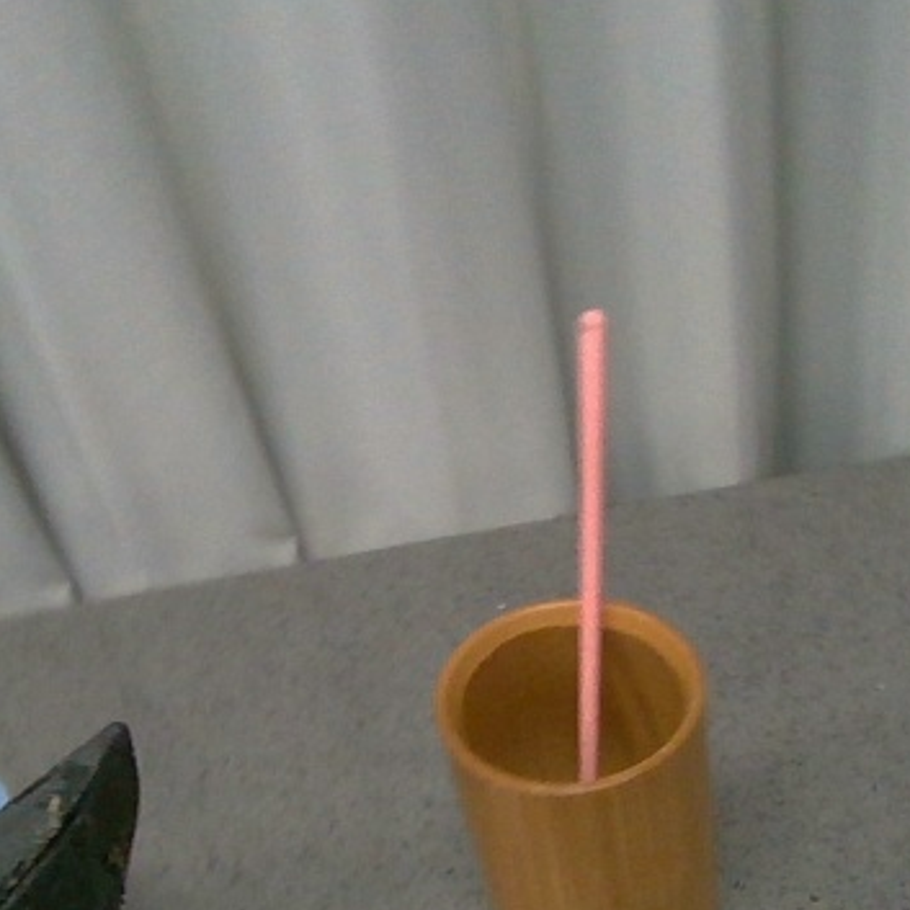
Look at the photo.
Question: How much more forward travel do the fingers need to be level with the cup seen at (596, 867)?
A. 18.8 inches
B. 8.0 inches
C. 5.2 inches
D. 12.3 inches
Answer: C. 5.2 inches

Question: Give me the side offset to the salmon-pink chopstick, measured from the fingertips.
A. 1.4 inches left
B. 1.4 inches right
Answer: B. 1.4 inches right

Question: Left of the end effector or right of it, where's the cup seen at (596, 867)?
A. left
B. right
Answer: B. right

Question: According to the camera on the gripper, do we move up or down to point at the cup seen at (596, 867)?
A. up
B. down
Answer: B. down

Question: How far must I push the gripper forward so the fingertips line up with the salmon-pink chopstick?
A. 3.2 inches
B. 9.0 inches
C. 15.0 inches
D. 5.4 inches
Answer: B. 9.0 inches

